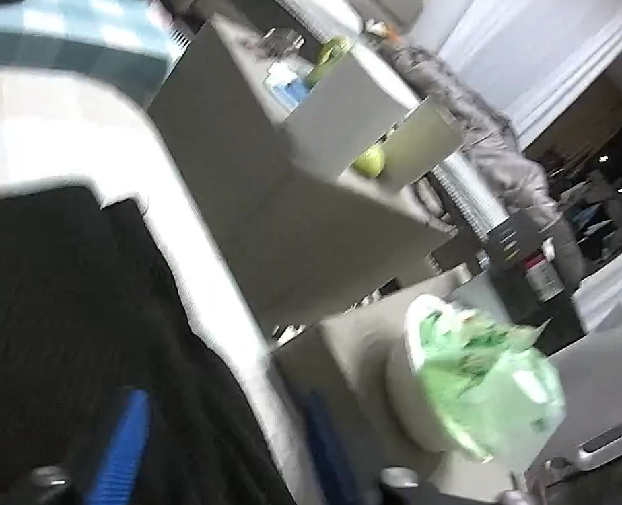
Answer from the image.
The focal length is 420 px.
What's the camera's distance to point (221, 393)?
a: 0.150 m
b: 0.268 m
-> b
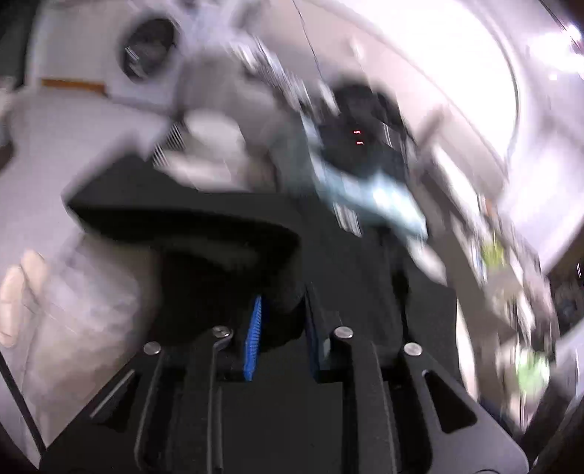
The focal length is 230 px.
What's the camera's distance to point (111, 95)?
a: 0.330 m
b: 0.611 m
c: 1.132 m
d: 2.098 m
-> c
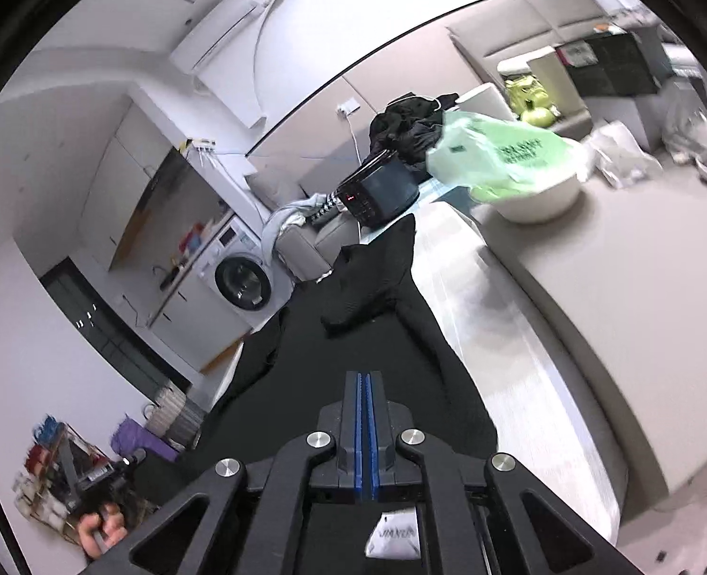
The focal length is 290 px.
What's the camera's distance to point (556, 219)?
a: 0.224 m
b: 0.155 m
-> a
